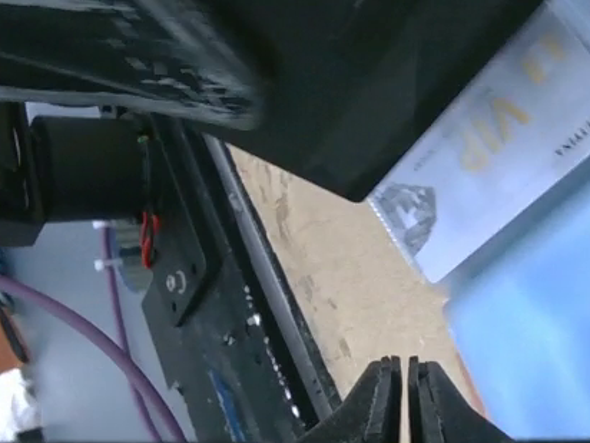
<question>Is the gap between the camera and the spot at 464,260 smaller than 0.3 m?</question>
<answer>Yes</answer>
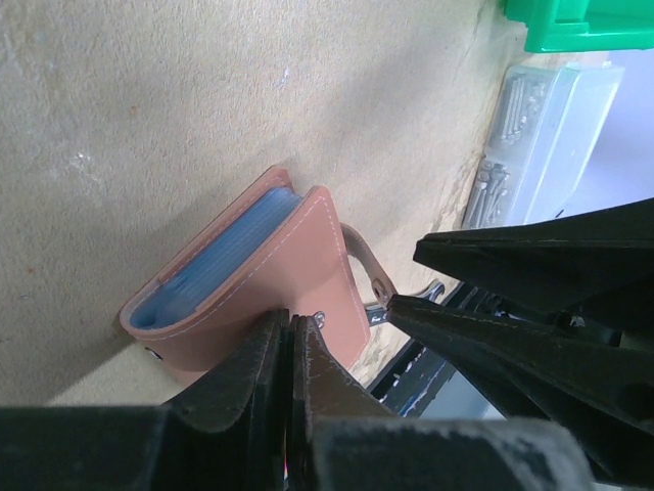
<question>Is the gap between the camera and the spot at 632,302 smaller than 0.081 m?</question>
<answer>No</answer>
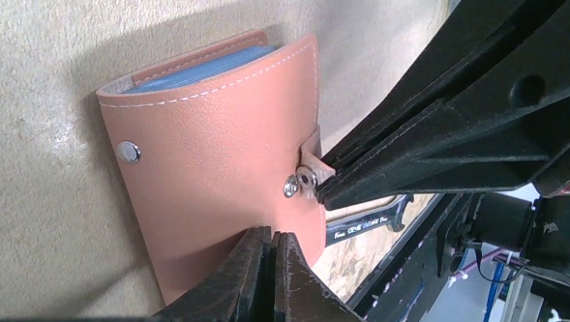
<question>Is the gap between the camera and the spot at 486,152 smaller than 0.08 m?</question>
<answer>No</answer>
